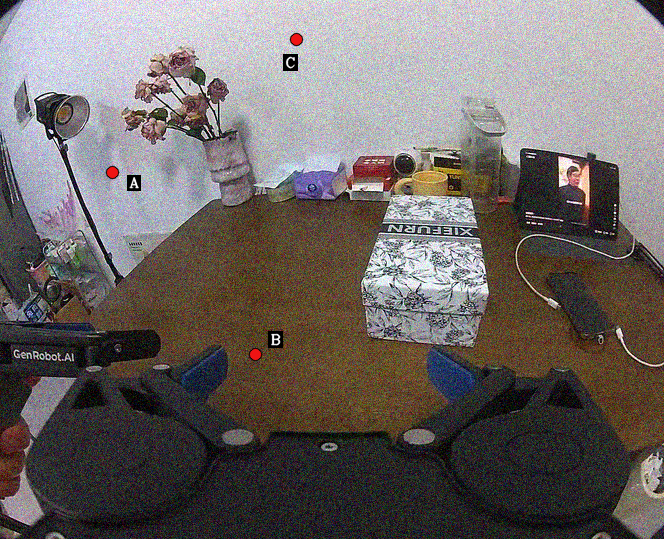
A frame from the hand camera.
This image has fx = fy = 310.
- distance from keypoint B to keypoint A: 1.353 m
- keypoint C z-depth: 0.652 m
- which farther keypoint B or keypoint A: keypoint A
